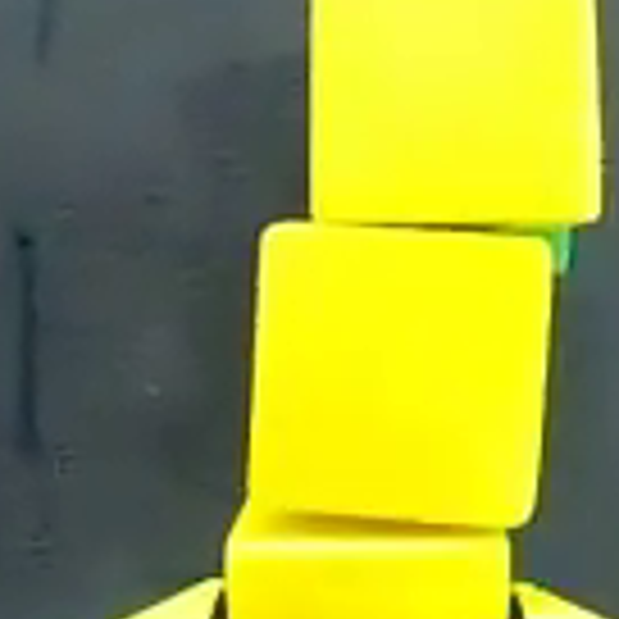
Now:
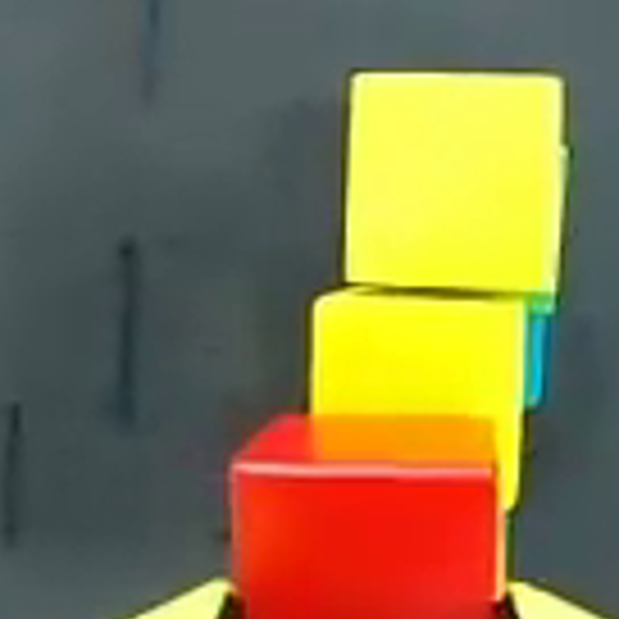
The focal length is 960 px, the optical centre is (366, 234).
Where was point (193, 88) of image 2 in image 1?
[100, 47]
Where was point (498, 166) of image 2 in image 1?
[499, 63]
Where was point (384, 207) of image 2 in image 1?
[353, 125]
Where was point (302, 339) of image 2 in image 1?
[238, 337]
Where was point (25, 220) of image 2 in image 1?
out of view
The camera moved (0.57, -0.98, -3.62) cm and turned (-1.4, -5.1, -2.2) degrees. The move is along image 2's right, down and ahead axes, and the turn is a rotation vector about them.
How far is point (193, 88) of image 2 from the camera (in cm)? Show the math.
Same point in image 1: (100, 47)
Lens distortion: too large to triangulate
Estimated depth ≈ 23.4 cm
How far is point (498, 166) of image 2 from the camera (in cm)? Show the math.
Same point in image 1: (499, 63)
Lens distortion: small
Corrected for the turn = (499, 63) rotated by (1.4, 5.1, 2.2) degrees = (595, 43)
Disparity in y = 43 − 166 = -123 px
Pixels from centre = 43 − 234 = -191 px
Depth = (focal length × move down − pixels from centre × move ahead) ÷ disparity = (960 × (-0.98) − (-191) × (-3.62)) ÷ (-123) = (-940.8 − 691.42) ÷ (-123) = -1632.22 ÷ (-123) = 13.3 cm
